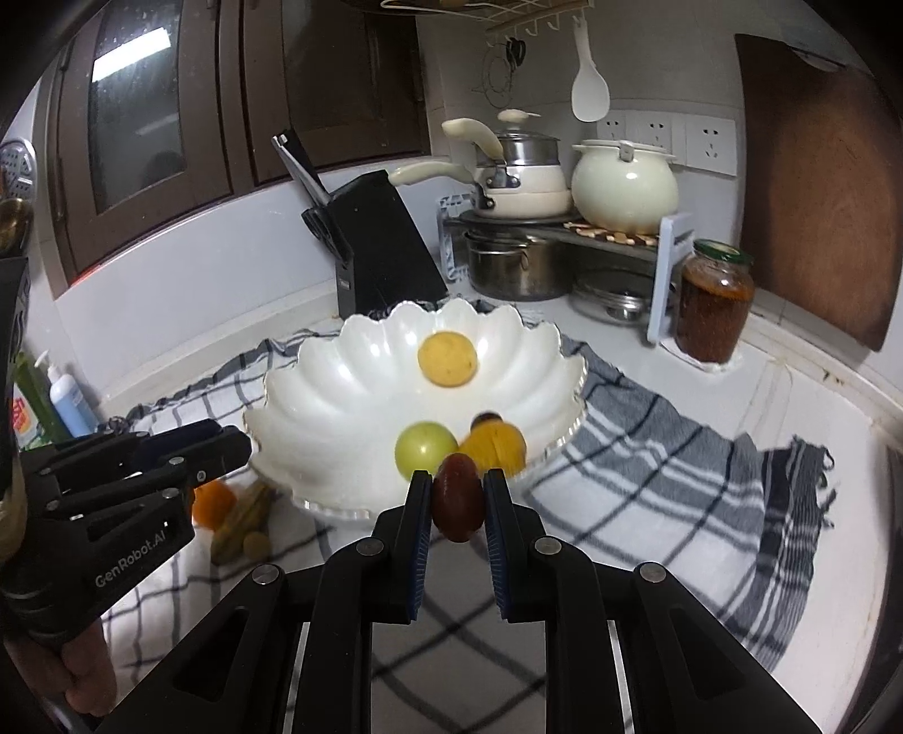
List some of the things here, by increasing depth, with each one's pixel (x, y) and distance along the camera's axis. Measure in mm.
- yellow fruit: [257, 546]; 209 mm
- yellow fruit: [491, 444]; 225 mm
- green apple: [422, 445]; 240 mm
- glass jar: [718, 287]; 305 mm
- white scalloped bowl: [327, 430]; 316 mm
- yellow fruit: [447, 359]; 330 mm
- cream ceramic pot: [627, 187]; 348 mm
- black knife block: [385, 262]; 485 mm
- stainless steel pot: [502, 267]; 522 mm

